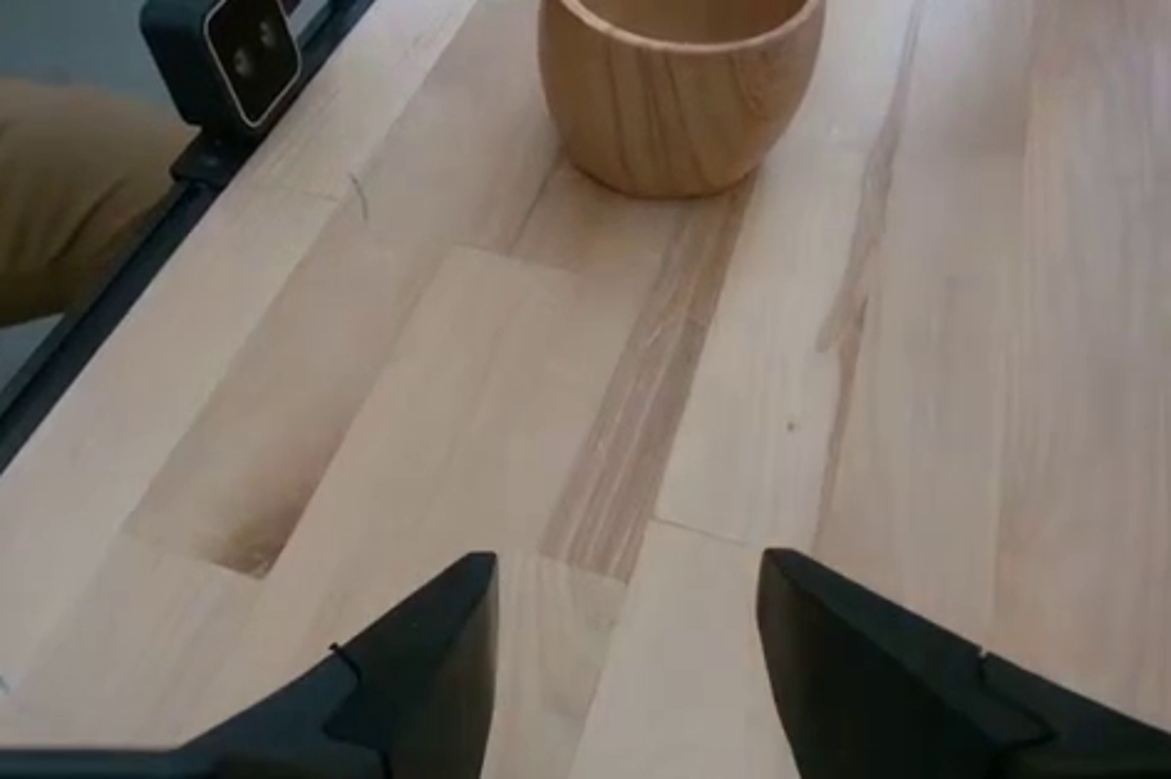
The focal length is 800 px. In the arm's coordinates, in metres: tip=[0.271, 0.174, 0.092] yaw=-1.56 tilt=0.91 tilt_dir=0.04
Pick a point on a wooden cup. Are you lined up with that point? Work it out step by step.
Wooden cup: pixel (683, 83)
Where the gripper would land if lowered straight down: (609, 741)
Error right in the image: about 0.028 m
Error up in the image: about 0.178 m
Image right, in the arm's axes = (cos(yaw), sin(yaw)) = (cos(-1.56), sin(-1.56)) = (0.011, -1.000)
Image up, in the arm's axes = (-sin(yaw), cos(yaw)) = (1.000, 0.011)
Move = error right * image right + error up * image up = 0.028 * (0.011, -1.000) + 0.178 * (1.000, 0.011) = (0.178, -0.026) m
New position = tip + move = (0.271, 0.174) + (0.178, -0.026) = (0.449, 0.148) m
Length of the move = sqrt(0.178^2 + (-0.026)^2) = 0.180 m
Lined up (within 0.02 m)? 0.180 >= 0.02, so no
